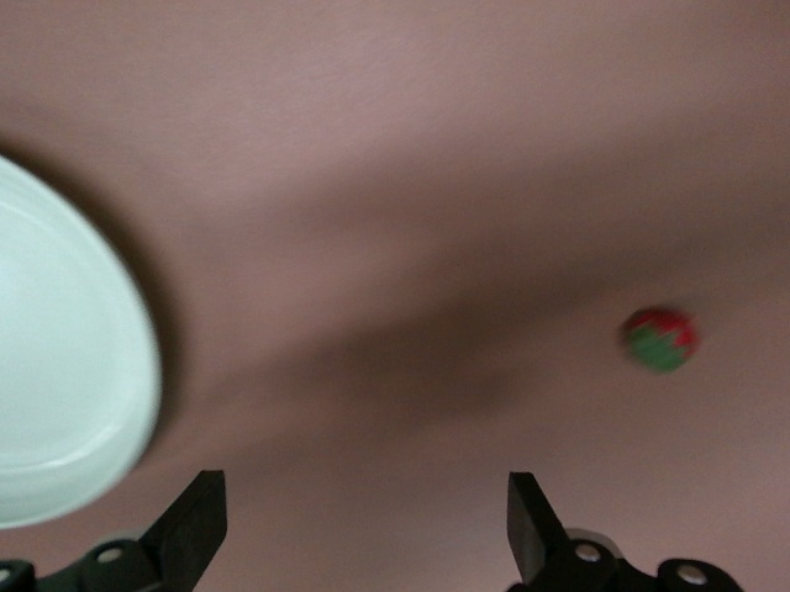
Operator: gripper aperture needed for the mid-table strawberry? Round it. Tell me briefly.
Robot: About 3 centimetres, judging by the image.
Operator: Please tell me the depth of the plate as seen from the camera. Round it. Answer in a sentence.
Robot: It's 24 centimetres away.
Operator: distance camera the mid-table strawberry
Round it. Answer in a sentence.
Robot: It's about 24 centimetres away.
